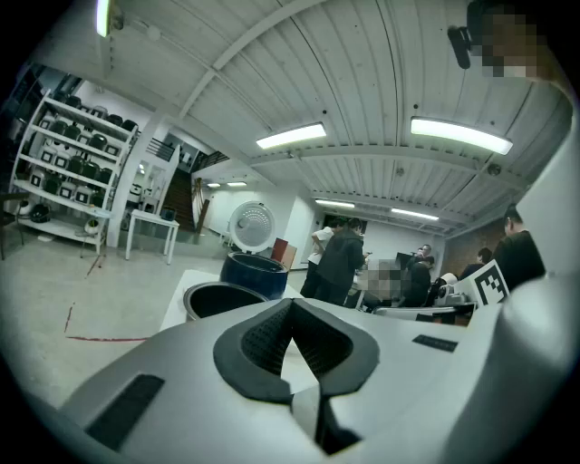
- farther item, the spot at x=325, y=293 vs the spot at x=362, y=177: the spot at x=362, y=177
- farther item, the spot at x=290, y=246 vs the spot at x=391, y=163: the spot at x=290, y=246
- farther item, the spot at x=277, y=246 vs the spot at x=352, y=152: the spot at x=277, y=246
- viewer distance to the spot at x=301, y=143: 2.32 metres
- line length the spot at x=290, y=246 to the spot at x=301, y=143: 2.57 metres
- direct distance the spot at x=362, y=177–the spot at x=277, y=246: 2.71 metres
